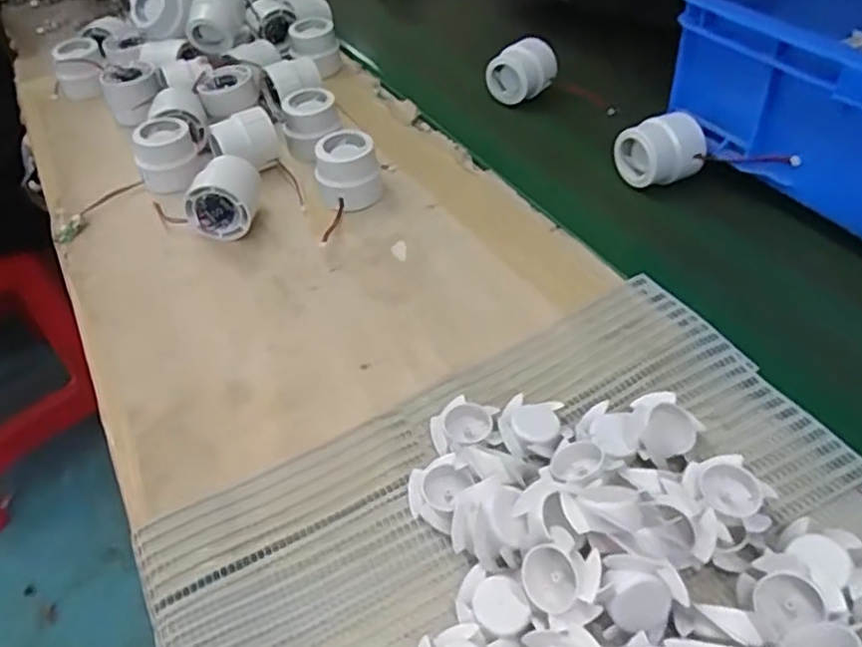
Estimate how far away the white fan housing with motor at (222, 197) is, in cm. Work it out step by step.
Edge pixels: (222, 155), (222, 240)
Real size ~ 7.0 cm
Size in pixels = 240 - 155 = 85 px
Focal length ~ 720 px
Distance = focal length * real size / size in pixels = 720 * 7.0 / 85 = 59.3 cm
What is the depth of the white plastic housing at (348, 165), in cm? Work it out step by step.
Edge pixels: (348, 129), (348, 212)
Real size ~ 6.9 cm
Size in pixels = 212 - 129 = 83 px
Distance = focal length * real size / size in pixels = 720 * 6.9 / 83 = 59.9 cm
